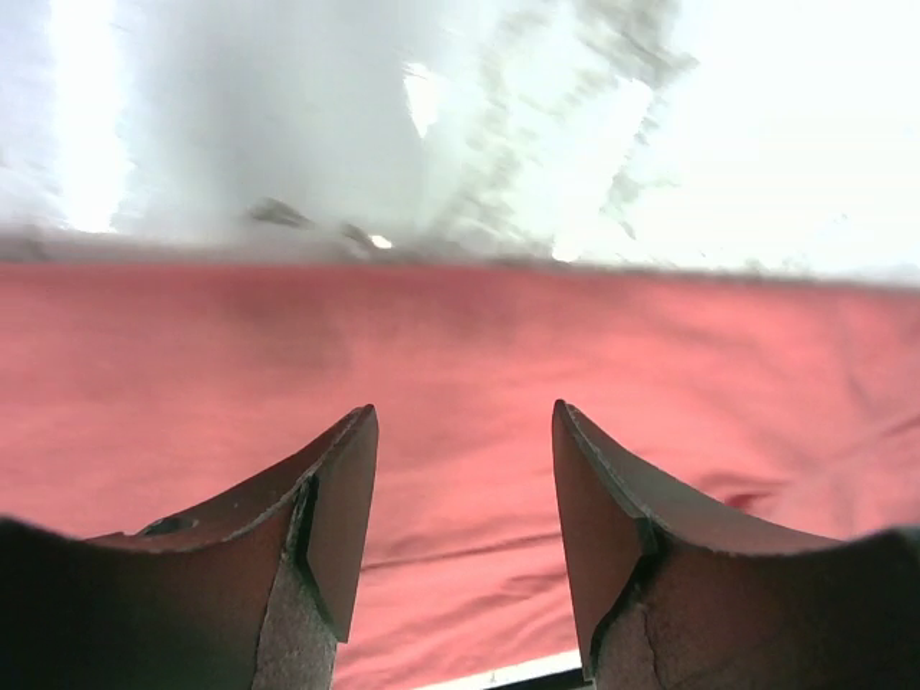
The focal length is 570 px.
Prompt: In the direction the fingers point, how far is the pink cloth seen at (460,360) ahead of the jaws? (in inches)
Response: about 1 in

